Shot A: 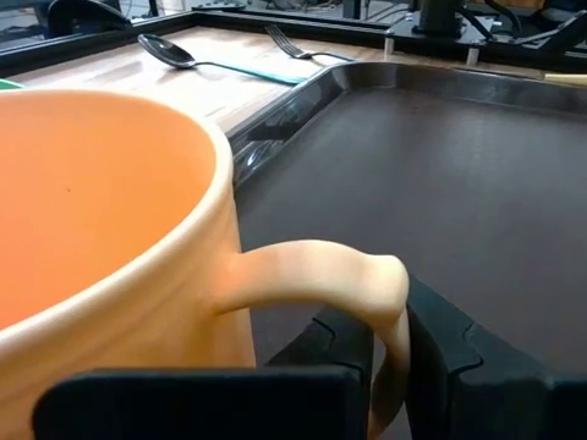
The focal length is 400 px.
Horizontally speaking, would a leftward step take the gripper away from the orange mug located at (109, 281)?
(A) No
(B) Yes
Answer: A
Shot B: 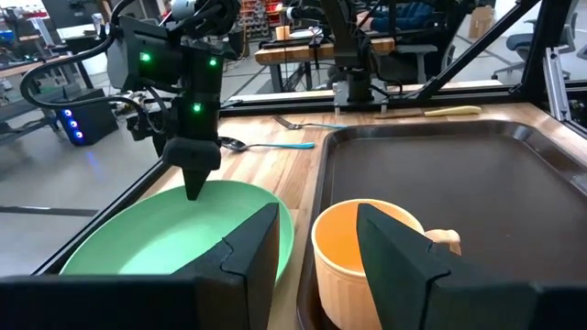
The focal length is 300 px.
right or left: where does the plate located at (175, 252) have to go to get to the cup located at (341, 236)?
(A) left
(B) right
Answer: B
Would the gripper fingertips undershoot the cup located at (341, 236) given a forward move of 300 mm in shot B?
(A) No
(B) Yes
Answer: A
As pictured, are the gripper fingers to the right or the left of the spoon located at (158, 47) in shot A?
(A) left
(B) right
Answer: B
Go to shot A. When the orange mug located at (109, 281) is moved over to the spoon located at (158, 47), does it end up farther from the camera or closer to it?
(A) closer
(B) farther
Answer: B
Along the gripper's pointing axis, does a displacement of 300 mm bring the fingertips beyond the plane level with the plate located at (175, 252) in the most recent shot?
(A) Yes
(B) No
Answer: A
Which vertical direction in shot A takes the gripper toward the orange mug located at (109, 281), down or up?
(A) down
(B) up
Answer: B
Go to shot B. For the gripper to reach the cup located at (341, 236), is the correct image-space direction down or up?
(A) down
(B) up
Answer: A
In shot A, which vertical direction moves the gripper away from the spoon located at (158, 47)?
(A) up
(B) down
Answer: B
